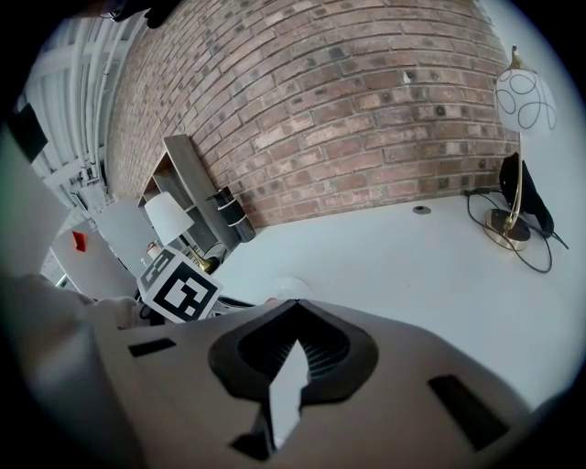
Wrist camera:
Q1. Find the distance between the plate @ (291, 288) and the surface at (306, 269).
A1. 6.3 centimetres

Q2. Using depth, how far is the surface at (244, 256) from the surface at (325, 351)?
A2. 48.9 centimetres

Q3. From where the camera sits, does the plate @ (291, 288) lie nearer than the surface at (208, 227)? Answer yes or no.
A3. yes

